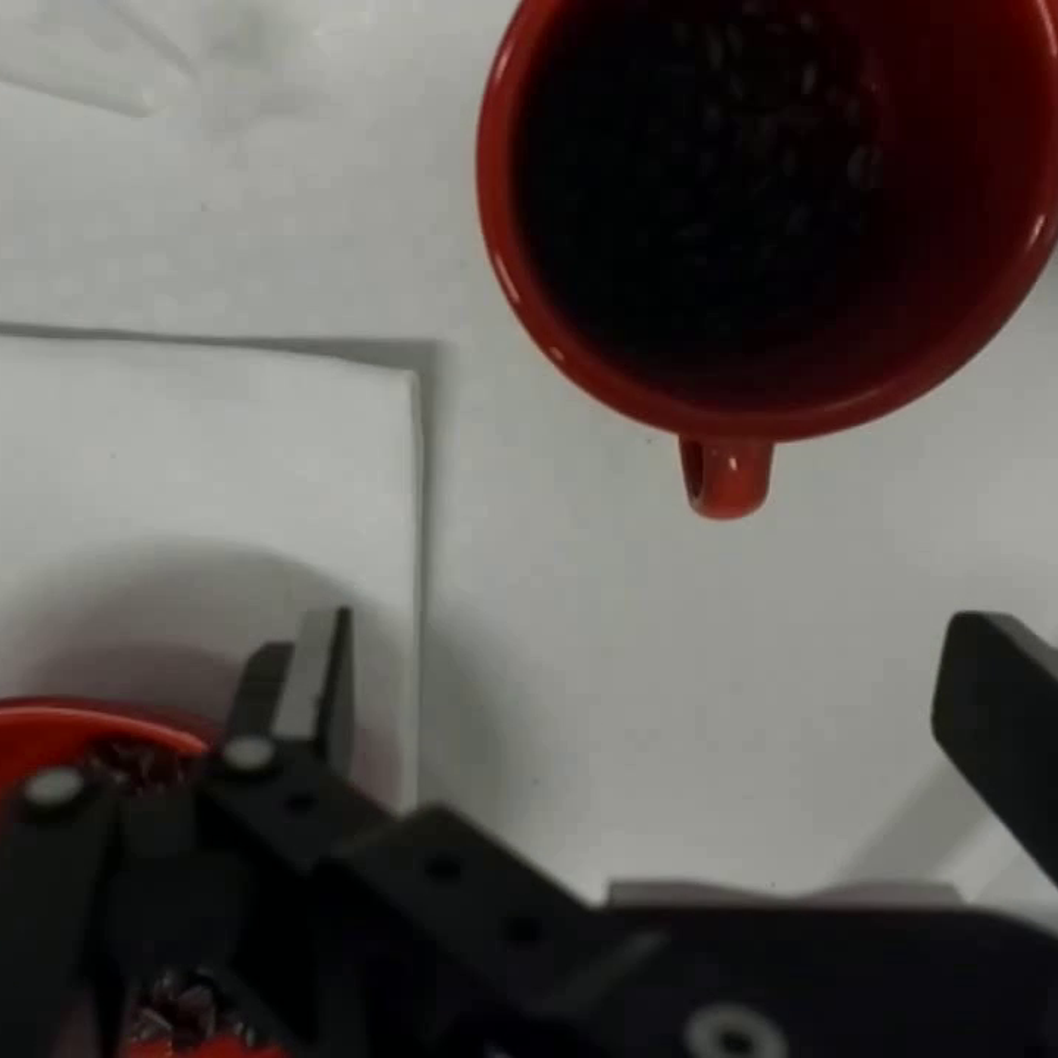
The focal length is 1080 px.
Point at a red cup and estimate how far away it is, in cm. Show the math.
Location: (966, 279)
Endpoints: (490, 259), (1048, 259)
Apparent size = 1048 - 490 = 558 px
Actual size ~ 8.8 cm
Distance from the camera = focal length * actual size / apparent size = 1080 * 8.8 / 558 = 17.0 cm
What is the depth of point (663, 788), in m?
0.296
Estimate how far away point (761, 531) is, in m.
0.270
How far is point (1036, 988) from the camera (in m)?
0.080
